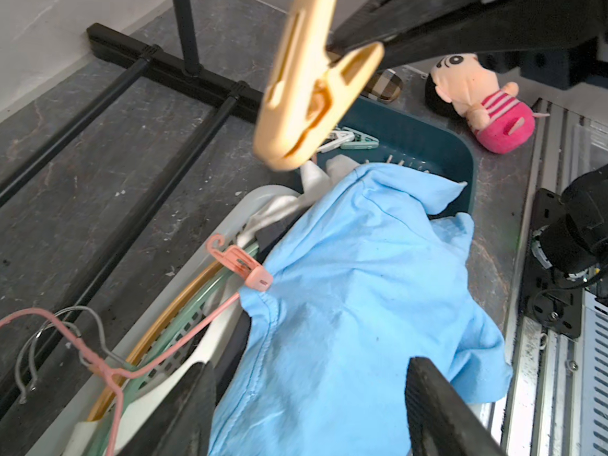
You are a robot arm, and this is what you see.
<question>Compute the up-down displacement of the clothespin at (312, 90) from the gripper's pointing axis in the gripper's own frame. Give it in mm. A rough figure will do. Number only. Use signs: + is down.</question>
<answer>-68</answer>
<question>Compute the distance along the gripper's forward axis from the finger tips to the clothespin at (312, 90). Give it in mm. A rough figure will do. Number only.</question>
<answer>26</answer>
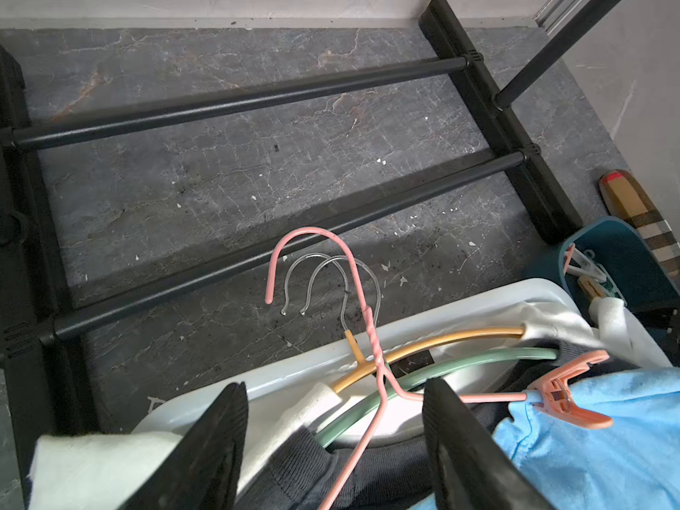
<question>Compute the up-down displacement of the clothespin at (559, 404) from the gripper's pointing axis in the gripper's own frame. Give it in mm. A rough figure will do. Number only. Use signs: + is down.</question>
<answer>+88</answer>
<question>Compute the distance along the gripper's forward axis from the finger tips to the clothespin at (559, 404). Give it in mm. A rough figure will do. Number only.</question>
<answer>61</answer>
